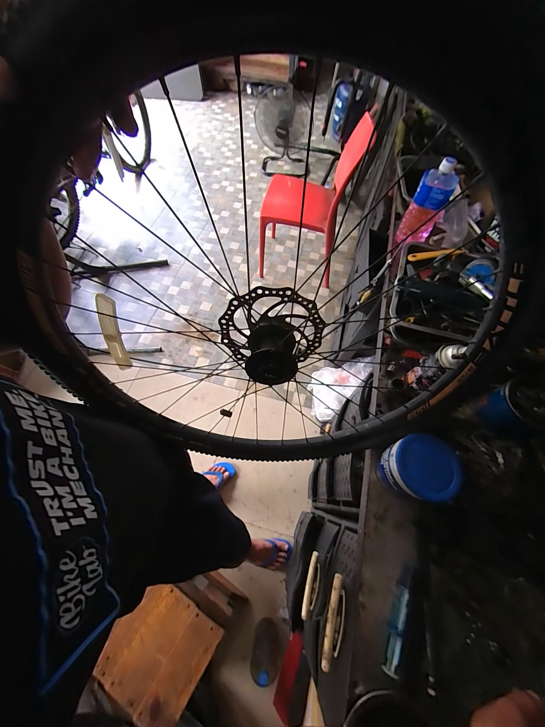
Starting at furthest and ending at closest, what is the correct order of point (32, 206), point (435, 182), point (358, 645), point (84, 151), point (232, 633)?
point (232, 633)
point (435, 182)
point (358, 645)
point (32, 206)
point (84, 151)

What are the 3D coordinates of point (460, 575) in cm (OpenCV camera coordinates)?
(30.5, 34.3, 43.0)

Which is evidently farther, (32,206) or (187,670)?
(187,670)

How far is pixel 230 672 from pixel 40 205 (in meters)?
1.46

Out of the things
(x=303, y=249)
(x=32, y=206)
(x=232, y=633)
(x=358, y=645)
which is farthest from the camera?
(x=303, y=249)

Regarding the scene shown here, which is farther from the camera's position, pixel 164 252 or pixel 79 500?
pixel 164 252

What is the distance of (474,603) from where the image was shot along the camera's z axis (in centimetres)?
41.4

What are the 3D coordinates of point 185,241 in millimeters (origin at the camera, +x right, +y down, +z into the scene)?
(-682, -957, 2089)

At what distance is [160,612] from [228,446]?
25.10 inches

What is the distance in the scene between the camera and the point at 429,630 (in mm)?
402

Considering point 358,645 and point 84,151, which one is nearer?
point 84,151

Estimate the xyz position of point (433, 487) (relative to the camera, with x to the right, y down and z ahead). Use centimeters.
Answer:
(25.6, 19.7, 42.1)

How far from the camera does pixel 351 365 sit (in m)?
1.30

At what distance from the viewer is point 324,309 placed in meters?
1.78

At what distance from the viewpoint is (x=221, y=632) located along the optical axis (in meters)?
0.75

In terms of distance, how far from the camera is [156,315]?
67.45 inches

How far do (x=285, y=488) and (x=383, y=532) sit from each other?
2.859ft

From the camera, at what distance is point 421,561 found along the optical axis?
446 millimetres

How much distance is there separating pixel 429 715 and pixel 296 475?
991 mm

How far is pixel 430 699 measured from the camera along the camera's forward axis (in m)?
0.36

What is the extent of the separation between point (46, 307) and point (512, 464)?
76.4 cm

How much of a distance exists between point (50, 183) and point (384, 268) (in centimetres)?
71.7

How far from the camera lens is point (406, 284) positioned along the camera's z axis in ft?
1.90
